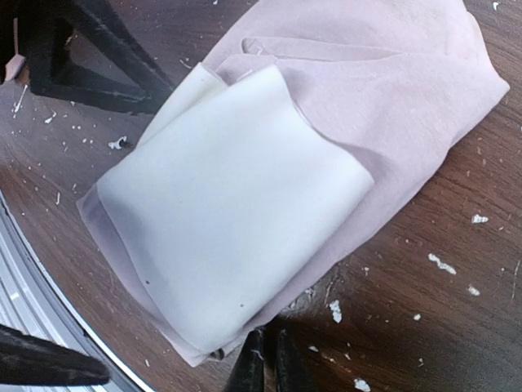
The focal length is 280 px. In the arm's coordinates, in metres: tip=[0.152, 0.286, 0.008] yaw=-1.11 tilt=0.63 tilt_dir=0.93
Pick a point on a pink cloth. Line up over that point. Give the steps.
Pink cloth: pixel (392, 79)
Spot straight below the gripper: (271, 340)
Offset right in the picture ≈ 0.048 m
Offset up in the picture ≈ 0.088 m
Picture right, in the arm's axes = (cos(yaw), sin(yaw)) = (cos(-1.11), sin(-1.11)) = (0.445, -0.896)
Picture up, in the arm's axes = (-sin(yaw), cos(yaw)) = (0.896, 0.445)
Move = offset right * picture right + offset up * picture up = 0.048 * (0.445, -0.896) + 0.088 * (0.896, 0.445) = (0.100, -0.004) m
Target = tip + move = (0.152, 0.286) + (0.100, -0.004) = (0.252, 0.282) m
Distance to move = sqrt(0.100^2 + (-0.004)^2) = 0.100 m
Lined up before the move (within 0.02 m)? 0.100 >= 0.02, so no
